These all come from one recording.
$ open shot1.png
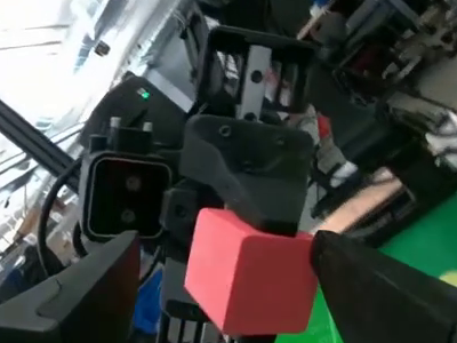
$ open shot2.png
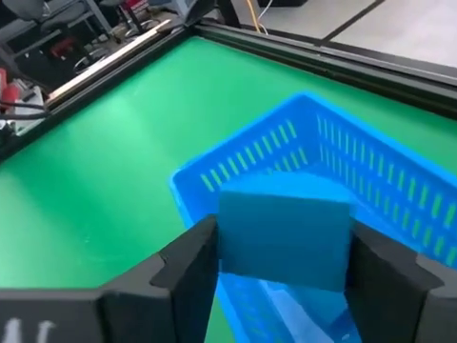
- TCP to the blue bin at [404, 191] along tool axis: 5 cm
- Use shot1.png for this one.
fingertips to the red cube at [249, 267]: 1 cm
